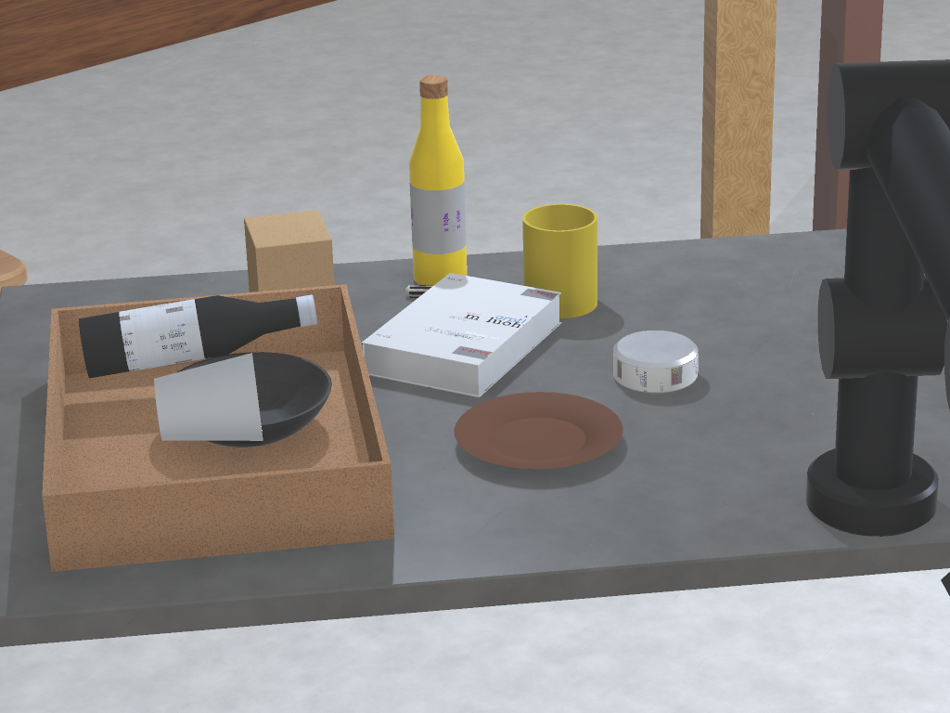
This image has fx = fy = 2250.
pixel (304, 570) further from lens than the book at (462, 334)
Return a boolean.
false
the mug at (562, 255) further from lens than pixel (873, 579)
Return a boolean.
false
how far apart the book at (462, 334) and the mug at (562, 255)
The book at (462, 334) and the mug at (562, 255) are 16 centimeters apart.
What's the z-distance of pixel (529, 456) from the camera?
The camera's distance to pixel (529, 456) comes out to 211 centimeters.
